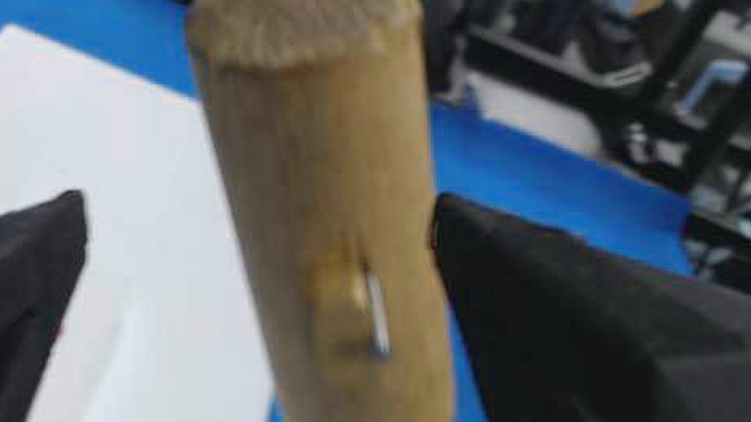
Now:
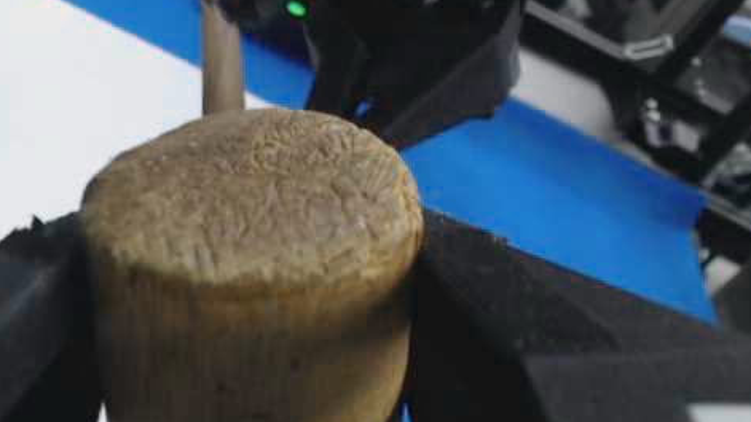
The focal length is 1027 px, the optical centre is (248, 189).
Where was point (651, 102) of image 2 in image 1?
[635, 126]
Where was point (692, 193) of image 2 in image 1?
[678, 200]
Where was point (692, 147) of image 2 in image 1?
[675, 161]
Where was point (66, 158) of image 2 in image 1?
[102, 187]
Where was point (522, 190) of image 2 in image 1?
[516, 203]
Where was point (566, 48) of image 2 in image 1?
[551, 81]
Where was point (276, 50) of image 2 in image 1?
hidden
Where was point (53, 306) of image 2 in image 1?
on the gripper
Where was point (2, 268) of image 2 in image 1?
on the gripper
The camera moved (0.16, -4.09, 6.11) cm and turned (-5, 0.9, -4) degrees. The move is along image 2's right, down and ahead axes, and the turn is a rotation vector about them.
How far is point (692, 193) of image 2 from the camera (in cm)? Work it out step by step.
Match in image 1: (678, 200)
Lens distortion: small
Corrected for the turn = (678, 200) rotated by (5, -0.9, 4) degrees = (661, 140)
Disparity in y = 140 - 193 = -53 px
Pixels from centre = 140 - 189 = -49 px
Depth = (focal length * move down - pixels from centre * move ahead) / disparity = (1027 * (-4.09) - (-49) * 6.11) / (-53) = (-4200.43 - (-299.39)) / (-53) = -3901.04 / (-53) = 73.6 cm
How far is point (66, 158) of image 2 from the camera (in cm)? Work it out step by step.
Match in image 1: (102, 187)
Lens distortion: small
Corrected for the turn = (102, 187) rotated by (5, -0.9, 4) degrees = (88, 86)
Disparity in y = 86 - 158 = -72 px
Pixels from centre = 86 - 189 = -103 px
Depth = (focal length * move down - pixels from centre * move ahead) / disparity = (1027 * (-4.09) - (-103) * 6.11) / (-72) = (-4200.43 - (-629.33)) / (-72) = -3571.1 / (-72) = 49.6 cm
